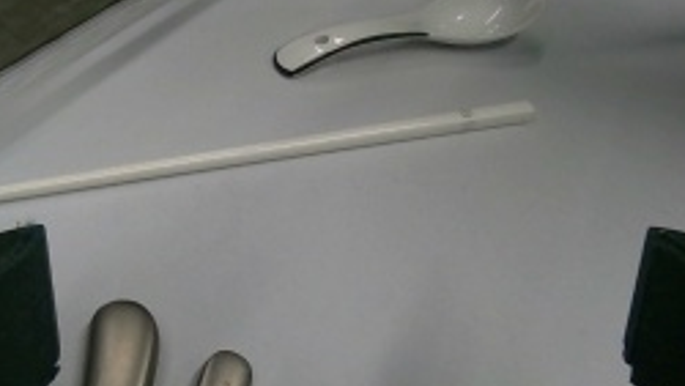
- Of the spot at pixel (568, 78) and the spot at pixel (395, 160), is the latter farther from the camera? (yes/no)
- No.
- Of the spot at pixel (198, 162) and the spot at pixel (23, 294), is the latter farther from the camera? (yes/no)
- No.
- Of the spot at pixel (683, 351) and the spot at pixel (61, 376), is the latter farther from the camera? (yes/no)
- Yes.
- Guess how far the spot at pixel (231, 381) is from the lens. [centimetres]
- 14.9 centimetres.
